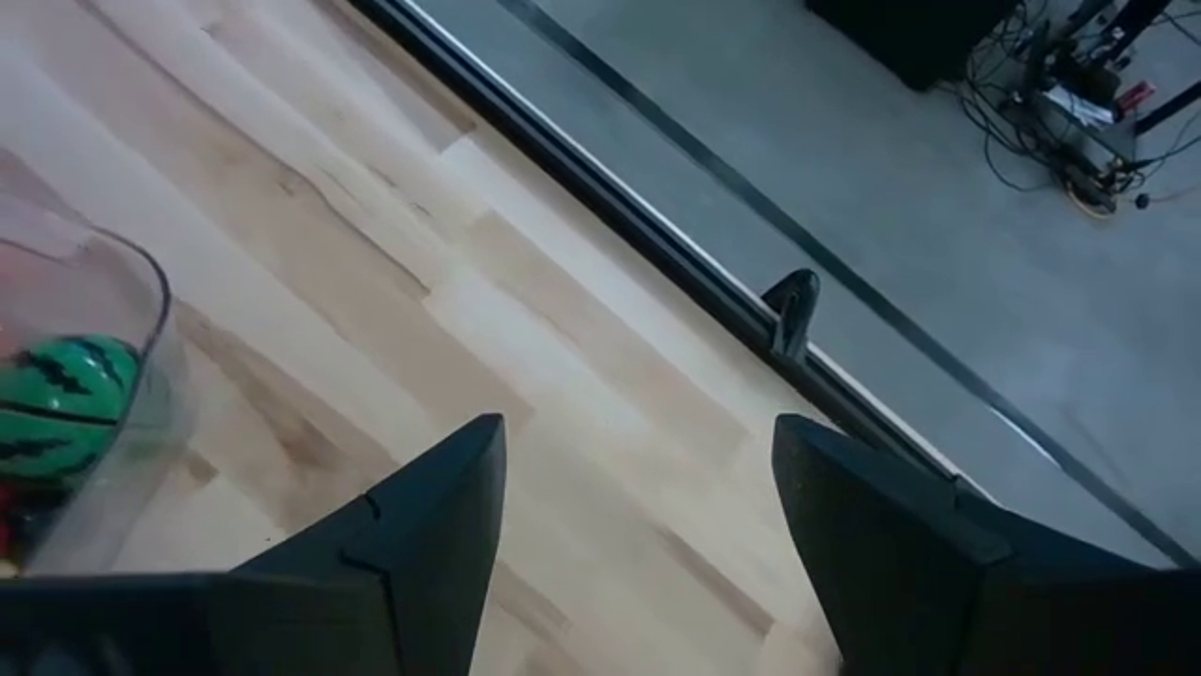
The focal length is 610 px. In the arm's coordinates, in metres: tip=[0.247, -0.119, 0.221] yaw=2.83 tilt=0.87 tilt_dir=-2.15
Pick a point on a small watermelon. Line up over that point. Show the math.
Small watermelon: at (68, 378)
Spot straight below the gripper: (483, 569)
Error right in the image ≈ -0.173 m
Error up in the image ≈ 0.057 m
Image right, in the arm's axes = (cos(yaw), sin(yaw)) = (cos(2.83), sin(2.83)) = (-0.952, 0.307)
Image up, in the arm's axes = (-sin(yaw), cos(yaw)) = (-0.307, -0.952)
Move = error right × image right + error up × image up = -0.173 × (-0.952, 0.307) + 0.057 × (-0.307, -0.952) = (0.147, -0.107) m
Goal = tip + move = (0.247, -0.119) + (0.147, -0.107) = (0.394, -0.226) m
Length of the move = √(0.147² + (-0.107)²) = 0.182 m
Already lined up (within 0.02 m)? 0.182 ≥ 0.02, so no
